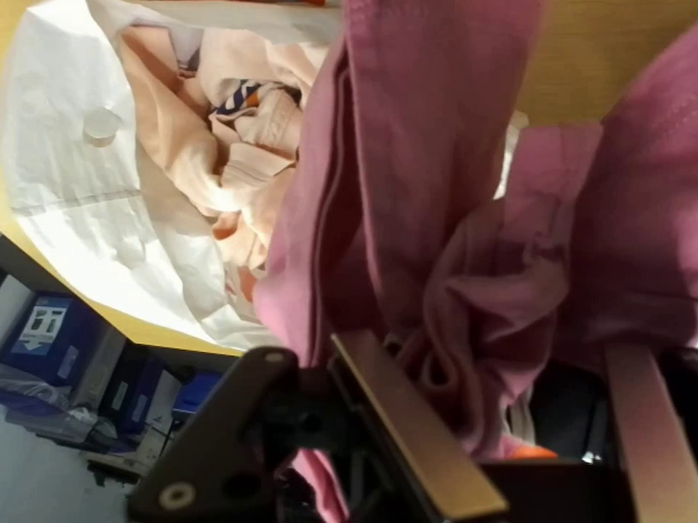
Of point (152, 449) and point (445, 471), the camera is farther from point (152, 449).
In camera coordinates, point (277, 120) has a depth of 0.32 m.
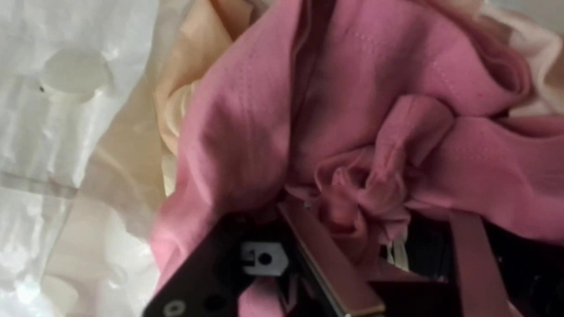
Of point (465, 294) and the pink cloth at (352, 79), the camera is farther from the pink cloth at (352, 79).
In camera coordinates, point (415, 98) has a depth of 0.12 m.
